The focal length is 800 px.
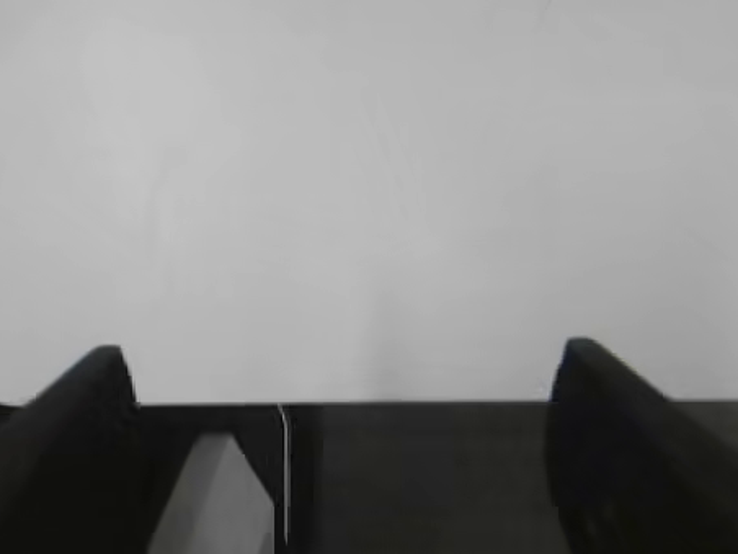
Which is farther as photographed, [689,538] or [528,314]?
[528,314]

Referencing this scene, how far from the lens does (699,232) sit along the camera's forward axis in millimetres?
266

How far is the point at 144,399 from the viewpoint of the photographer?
266 mm

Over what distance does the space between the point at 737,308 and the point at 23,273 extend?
234mm

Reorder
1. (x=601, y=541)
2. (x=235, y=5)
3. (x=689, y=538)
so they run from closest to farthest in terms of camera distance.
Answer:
(x=689, y=538)
(x=601, y=541)
(x=235, y=5)

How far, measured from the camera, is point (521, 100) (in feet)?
0.853

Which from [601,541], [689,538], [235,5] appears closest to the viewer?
[689,538]

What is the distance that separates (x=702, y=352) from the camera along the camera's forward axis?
0.885 feet

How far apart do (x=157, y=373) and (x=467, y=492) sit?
71.4 centimetres

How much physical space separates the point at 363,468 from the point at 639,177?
698mm

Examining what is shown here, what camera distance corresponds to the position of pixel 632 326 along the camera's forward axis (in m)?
0.268

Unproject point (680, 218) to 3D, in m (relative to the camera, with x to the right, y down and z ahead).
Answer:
(0.102, -0.019, 0.265)

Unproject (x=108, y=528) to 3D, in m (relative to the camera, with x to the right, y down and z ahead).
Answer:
(-0.035, 0.034, 0.110)

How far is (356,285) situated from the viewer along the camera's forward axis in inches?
10.40

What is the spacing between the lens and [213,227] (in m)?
0.261

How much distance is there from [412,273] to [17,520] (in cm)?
19.0

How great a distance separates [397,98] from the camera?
10.18 inches

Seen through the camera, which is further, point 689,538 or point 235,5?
point 235,5

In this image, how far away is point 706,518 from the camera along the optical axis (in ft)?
0.251

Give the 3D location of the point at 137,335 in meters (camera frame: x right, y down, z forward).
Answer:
(-0.076, 0.019, 0.263)

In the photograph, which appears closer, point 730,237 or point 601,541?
point 601,541

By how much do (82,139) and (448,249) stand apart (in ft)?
0.407

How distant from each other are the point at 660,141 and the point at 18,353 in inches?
8.69
